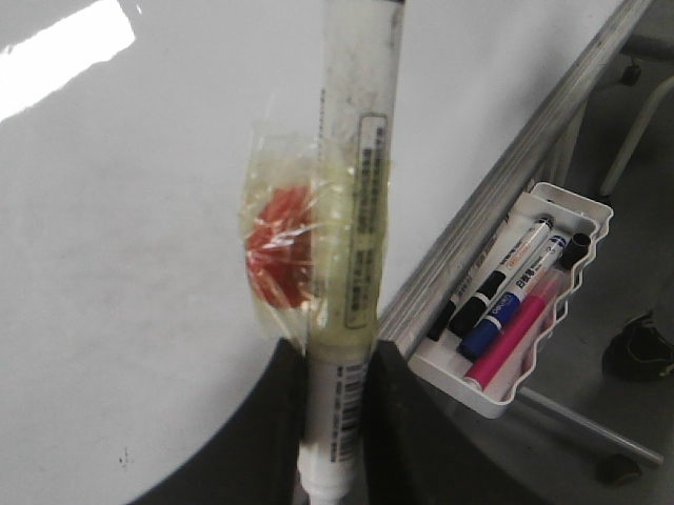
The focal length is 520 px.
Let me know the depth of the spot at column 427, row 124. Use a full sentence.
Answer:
The spot at column 427, row 124 lies at roughly 25.1 cm from the camera.
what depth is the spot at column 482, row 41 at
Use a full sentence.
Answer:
The spot at column 482, row 41 lies at roughly 28.2 cm from the camera.
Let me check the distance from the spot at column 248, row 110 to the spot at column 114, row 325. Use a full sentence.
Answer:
From the spot at column 248, row 110 to the spot at column 114, row 325 it is 9.2 cm.
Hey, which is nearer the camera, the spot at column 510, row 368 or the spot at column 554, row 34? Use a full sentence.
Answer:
Looking at the spot at column 510, row 368 and the spot at column 554, row 34, the camera sits closer to the spot at column 554, row 34.
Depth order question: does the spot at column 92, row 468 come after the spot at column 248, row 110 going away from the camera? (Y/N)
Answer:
N.
